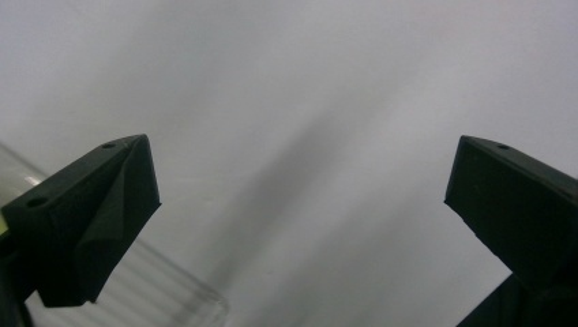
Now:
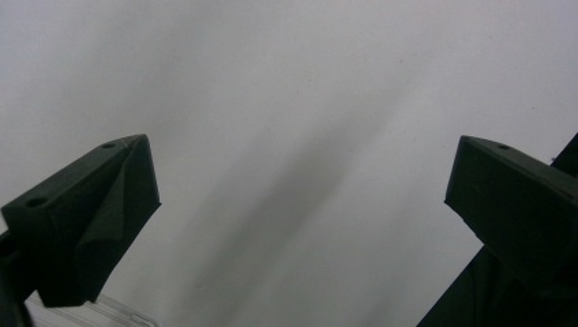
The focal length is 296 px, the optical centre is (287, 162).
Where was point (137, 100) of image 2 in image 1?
[236, 111]
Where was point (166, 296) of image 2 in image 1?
[236, 280]
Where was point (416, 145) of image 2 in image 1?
hidden
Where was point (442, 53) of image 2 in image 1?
[499, 96]
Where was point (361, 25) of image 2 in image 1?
[432, 66]
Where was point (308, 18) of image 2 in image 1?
[388, 56]
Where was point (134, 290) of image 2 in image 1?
[210, 272]
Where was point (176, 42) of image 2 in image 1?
[275, 67]
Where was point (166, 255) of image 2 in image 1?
[241, 244]
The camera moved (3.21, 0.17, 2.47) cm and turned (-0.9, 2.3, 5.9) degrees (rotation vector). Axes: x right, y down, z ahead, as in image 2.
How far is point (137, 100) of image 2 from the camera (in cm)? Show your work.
Same point in image 1: (236, 111)
Lens distortion: small
Corrected for the turn = (236, 111) rotated by (0.9, -2.3, -5.9) degrees = (218, 112)
Disparity in x = 218 - 137 = 81 px
Pixels from centre = 218 - 287 = -69 px
Depth = (focal length × move right - pixels from centre × move ahead) / disparity = (296 × 3.21 - (-69) × 2.47) / 81 = (950.16 - (-170.43)) / 81 = 1120.59 / 81 = 13.8 cm
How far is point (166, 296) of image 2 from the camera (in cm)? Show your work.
Same point in image 1: (236, 280)
Lens distortion: small
Corrected for the turn = (236, 280) rotated by (0.9, -2.3, -5.9) degrees = (236, 281)
Disparity in x = 236 - 166 = 70 px
Pixels from centre = 236 - 287 = -51 px
Depth = (focal length × move right - pixels from centre × move ahead) / disparity = (296 × 3.21 - (-51) × 2.47) / 70 = (950.16 - (-125.97)) / 70 = 1076.13 / 70 = 15.4 cm
